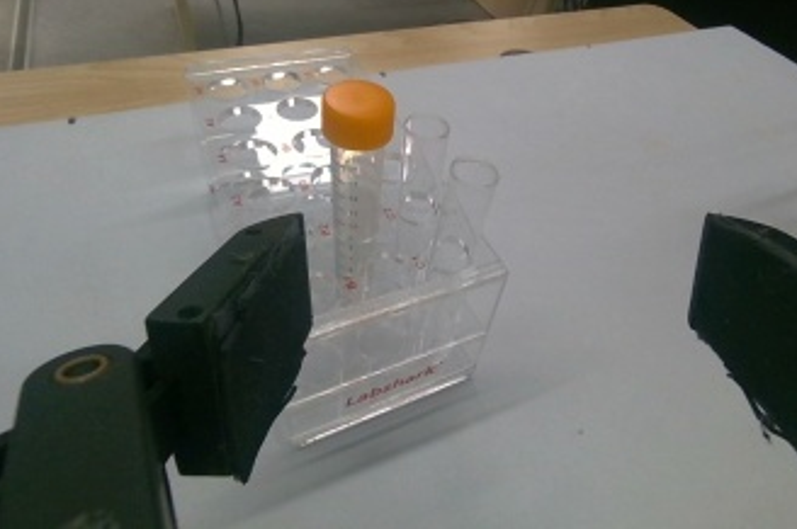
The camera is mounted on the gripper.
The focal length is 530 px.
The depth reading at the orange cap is 14.8 centimeters.
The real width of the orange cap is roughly 1.9 centimeters.
